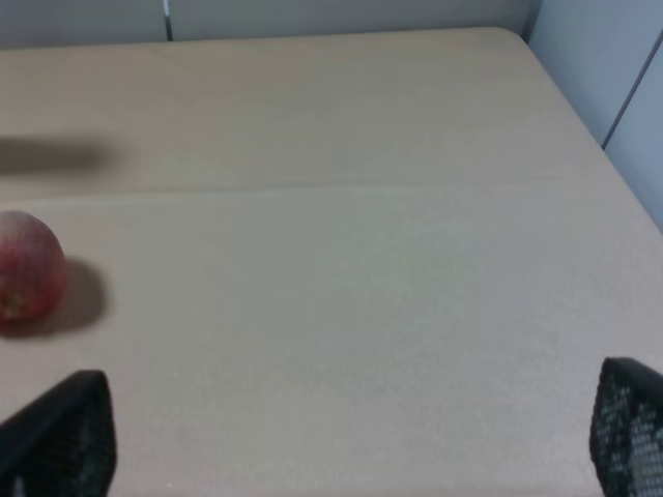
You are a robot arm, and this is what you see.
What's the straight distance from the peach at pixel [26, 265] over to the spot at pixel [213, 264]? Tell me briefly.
It comes to 5 in.
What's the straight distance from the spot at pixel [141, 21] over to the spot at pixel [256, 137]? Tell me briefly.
It comes to 7 in.
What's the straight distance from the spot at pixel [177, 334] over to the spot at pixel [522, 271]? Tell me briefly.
It comes to 10 in.
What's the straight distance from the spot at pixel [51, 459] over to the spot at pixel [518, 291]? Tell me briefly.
It comes to 17 in.
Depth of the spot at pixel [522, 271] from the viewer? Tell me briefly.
I'd say 19 in.
